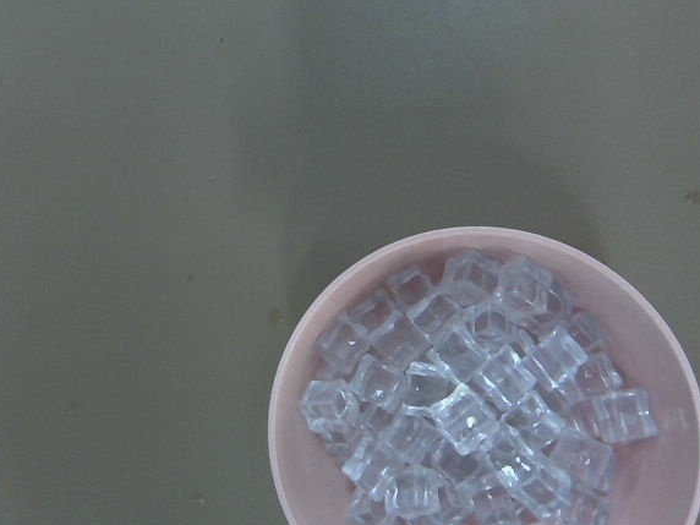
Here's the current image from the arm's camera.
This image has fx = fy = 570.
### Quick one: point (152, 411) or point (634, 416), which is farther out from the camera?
point (152, 411)

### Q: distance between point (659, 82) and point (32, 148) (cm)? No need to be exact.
42 centimetres

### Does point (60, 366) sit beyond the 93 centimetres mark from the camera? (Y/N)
N

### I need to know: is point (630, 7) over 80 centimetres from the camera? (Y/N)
N

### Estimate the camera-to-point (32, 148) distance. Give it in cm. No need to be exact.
41 centimetres

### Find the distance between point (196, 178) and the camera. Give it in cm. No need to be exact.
39 centimetres

